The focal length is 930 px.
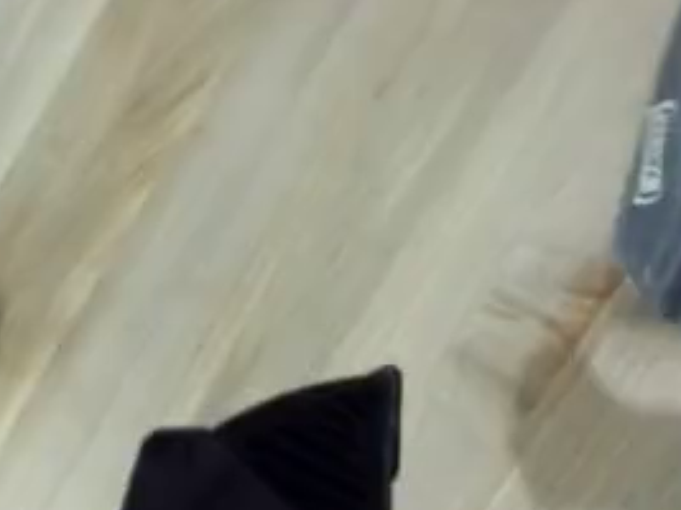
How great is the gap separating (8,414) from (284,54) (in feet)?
0.822

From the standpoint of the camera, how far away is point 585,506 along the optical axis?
37.6cm

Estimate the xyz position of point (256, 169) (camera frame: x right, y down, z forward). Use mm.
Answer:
(-41, -41, 463)

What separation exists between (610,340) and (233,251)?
19.0cm

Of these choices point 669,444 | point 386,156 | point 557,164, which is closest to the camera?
point 669,444

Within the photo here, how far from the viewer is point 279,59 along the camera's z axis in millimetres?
462

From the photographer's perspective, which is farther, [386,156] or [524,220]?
[386,156]

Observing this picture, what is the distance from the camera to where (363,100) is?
0.439 m

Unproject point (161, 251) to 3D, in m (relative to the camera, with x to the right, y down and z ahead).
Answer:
(-0.091, -0.001, 0.485)

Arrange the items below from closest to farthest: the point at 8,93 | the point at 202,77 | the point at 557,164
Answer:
1. the point at 557,164
2. the point at 202,77
3. the point at 8,93

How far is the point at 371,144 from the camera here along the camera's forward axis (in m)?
0.436

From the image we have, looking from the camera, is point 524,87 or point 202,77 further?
point 202,77

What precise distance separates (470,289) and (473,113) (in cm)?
7.8

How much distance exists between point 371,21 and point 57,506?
301 mm

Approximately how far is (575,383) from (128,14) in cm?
30.3

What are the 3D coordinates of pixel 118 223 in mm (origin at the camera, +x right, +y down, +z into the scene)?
(-116, -16, 499)

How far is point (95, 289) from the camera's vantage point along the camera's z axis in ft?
1.648

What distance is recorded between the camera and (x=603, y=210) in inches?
15.12

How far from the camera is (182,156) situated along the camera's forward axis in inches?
19.05

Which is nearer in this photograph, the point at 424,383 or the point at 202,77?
the point at 424,383

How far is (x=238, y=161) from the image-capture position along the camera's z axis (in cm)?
46.8

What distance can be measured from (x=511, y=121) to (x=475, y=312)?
0.085 meters

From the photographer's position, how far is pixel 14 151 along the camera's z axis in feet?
1.761
